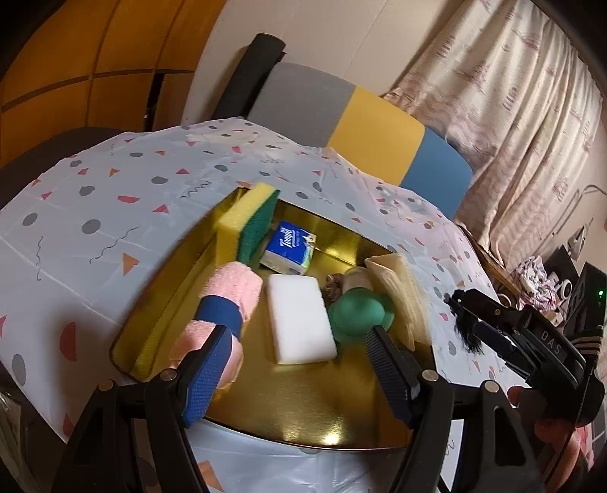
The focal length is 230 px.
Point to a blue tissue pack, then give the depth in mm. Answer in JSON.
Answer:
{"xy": [290, 248], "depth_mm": 269}

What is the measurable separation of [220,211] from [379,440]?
0.309 m

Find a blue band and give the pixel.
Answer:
[223, 307]

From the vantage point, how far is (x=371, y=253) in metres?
0.346

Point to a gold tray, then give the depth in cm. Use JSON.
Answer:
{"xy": [303, 410], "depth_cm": 17.7}

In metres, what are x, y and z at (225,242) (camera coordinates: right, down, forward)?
(-0.071, -0.022, 0.218)

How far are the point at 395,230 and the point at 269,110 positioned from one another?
2.404ft

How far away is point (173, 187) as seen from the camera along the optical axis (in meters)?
0.325

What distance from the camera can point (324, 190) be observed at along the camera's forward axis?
57.5cm

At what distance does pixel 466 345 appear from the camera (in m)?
0.358

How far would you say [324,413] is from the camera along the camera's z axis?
18.1cm

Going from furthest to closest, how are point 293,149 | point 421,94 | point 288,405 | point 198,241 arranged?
point 421,94
point 293,149
point 198,241
point 288,405

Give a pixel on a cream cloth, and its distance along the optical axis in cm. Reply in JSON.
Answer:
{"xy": [402, 296], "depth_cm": 21.2}

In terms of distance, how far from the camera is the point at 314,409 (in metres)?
0.180

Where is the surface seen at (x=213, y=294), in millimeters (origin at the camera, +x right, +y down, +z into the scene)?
(-71, 25, 186)

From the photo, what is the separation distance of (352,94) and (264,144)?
1.828 ft

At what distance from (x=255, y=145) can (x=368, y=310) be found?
21.39 inches

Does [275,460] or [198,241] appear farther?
[198,241]

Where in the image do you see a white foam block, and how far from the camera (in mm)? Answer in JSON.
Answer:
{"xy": [299, 319], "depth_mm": 220}

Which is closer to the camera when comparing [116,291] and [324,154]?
[116,291]

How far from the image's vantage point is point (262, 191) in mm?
261

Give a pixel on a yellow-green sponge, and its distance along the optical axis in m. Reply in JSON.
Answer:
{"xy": [246, 223], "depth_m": 0.216}

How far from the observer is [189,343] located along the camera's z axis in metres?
0.146
